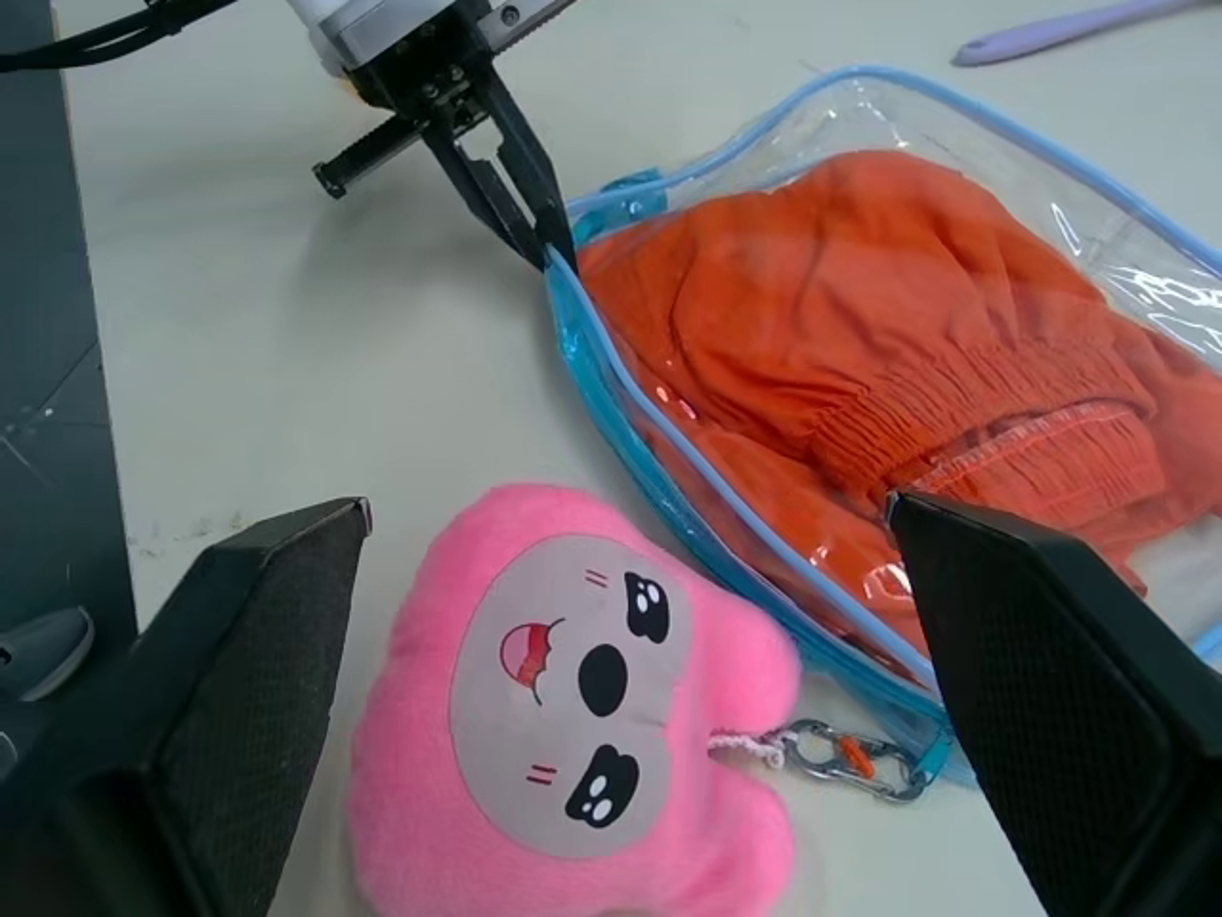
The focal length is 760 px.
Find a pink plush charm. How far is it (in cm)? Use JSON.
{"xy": [573, 738], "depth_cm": 15.3}
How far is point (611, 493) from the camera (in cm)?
25.0
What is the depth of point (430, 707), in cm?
15.2
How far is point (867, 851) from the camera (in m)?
0.182
